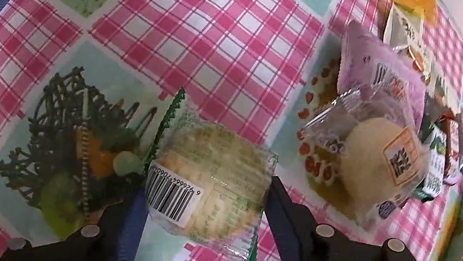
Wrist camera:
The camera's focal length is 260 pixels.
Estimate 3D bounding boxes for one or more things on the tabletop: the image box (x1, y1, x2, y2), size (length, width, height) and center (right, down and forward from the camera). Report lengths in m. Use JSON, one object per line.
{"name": "round bread in plastic", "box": [340, 117, 403, 211], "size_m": [0.057, 0.030, 0.044], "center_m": [0.085, 0.024, 0.147]}

